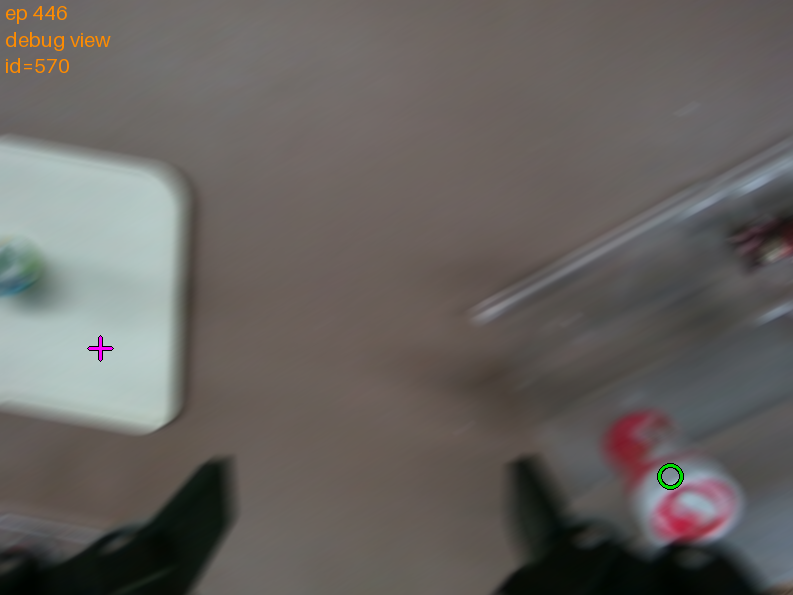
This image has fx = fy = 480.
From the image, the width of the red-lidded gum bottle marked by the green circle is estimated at 5 cm.
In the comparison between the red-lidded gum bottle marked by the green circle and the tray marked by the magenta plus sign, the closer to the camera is the red-lidded gum bottle.
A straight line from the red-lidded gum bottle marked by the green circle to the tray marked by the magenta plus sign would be 51 cm long.
